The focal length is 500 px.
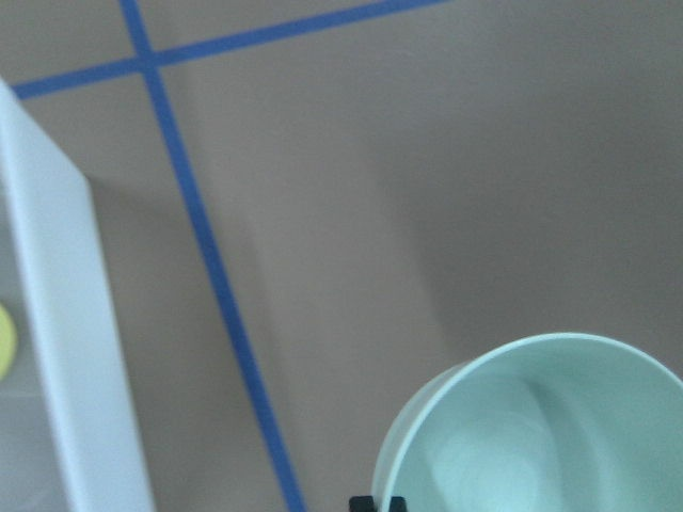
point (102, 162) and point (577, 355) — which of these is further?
point (102, 162)

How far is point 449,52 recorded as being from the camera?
1.051 ft

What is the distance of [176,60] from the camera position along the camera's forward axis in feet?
0.978

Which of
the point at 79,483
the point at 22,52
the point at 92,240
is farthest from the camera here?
the point at 22,52

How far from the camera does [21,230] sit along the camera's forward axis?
0.180m

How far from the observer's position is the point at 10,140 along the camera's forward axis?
0.185 metres

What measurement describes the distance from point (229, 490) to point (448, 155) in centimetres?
23.2

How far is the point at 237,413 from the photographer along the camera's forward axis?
274 mm

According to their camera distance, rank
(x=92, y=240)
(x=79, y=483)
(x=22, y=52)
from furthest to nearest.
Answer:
(x=22, y=52) > (x=92, y=240) > (x=79, y=483)

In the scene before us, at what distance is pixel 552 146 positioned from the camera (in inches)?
12.57

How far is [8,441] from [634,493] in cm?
29.6

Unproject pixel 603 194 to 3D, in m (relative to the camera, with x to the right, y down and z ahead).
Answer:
(0.168, -0.041, 0.319)

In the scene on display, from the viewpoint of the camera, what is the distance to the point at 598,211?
31.7 cm

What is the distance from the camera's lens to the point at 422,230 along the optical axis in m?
0.301

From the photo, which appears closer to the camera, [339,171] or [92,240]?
[92,240]

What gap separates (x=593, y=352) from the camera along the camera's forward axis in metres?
0.184

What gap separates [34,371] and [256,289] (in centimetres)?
12.4

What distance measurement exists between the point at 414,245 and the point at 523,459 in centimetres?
13.3

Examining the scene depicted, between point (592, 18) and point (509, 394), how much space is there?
27.4 cm

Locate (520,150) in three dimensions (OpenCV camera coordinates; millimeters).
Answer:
(113, -69, 316)

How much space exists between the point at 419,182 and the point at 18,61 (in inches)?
9.70

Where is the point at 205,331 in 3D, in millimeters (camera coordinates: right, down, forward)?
(-76, 40, 278)

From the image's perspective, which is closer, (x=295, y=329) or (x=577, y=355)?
(x=577, y=355)
